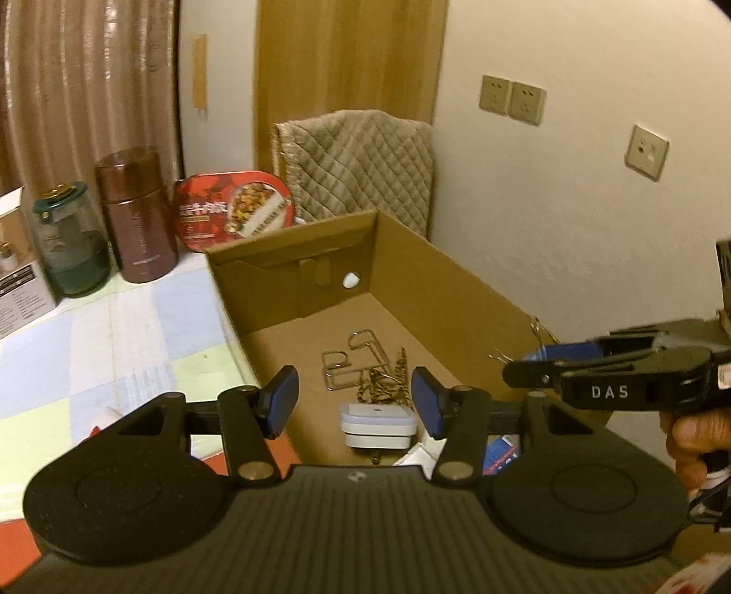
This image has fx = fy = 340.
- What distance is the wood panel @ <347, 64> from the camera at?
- 60.0 cm.
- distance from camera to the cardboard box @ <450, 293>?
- 34.3 cm.
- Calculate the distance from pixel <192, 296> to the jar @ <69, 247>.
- 21.7 cm.
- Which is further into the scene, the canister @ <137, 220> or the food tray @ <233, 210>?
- The food tray.
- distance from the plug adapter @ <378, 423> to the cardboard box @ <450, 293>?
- 15.3 cm.
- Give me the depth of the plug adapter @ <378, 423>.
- 26.3 cm.
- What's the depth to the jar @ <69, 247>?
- 36.7 cm.
